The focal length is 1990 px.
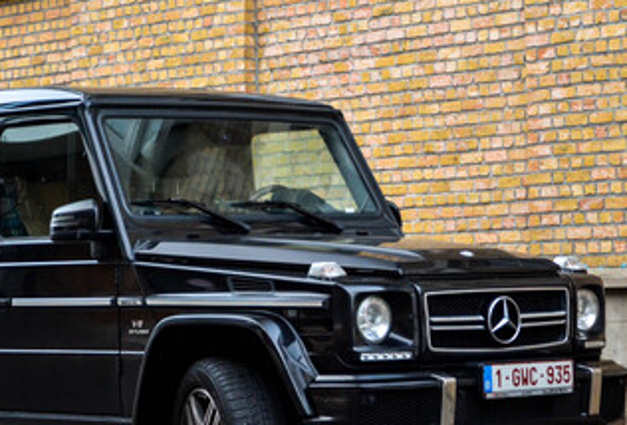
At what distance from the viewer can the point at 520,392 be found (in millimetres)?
8071

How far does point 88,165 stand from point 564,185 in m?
4.83

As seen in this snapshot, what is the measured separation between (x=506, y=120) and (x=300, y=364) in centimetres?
586

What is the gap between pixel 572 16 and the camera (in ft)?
42.0

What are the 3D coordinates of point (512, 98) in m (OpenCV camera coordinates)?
(1.32, -0.76, 13.29)

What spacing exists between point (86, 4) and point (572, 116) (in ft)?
16.2

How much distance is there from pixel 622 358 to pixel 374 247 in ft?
15.4

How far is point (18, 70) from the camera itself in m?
17.0

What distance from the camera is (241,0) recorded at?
14.9 meters

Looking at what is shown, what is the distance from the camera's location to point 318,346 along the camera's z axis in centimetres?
775

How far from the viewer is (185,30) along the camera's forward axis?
15288mm

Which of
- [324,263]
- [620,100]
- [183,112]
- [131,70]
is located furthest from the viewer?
[131,70]

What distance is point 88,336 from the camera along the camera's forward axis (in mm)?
8543

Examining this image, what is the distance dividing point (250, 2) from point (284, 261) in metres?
7.18

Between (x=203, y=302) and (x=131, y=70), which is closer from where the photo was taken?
(x=203, y=302)

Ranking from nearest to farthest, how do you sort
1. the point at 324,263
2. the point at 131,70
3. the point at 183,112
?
the point at 324,263, the point at 183,112, the point at 131,70

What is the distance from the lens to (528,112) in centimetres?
1304

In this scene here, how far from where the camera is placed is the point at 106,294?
8491 millimetres

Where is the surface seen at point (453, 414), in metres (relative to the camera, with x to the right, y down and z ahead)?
(0.55, 0.79, 7.82)

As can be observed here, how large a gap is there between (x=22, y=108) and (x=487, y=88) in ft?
16.4

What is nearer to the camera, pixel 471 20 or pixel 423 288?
pixel 423 288

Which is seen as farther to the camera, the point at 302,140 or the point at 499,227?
the point at 499,227

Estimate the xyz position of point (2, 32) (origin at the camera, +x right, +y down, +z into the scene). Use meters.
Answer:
(-2.68, -1.55, 17.12)
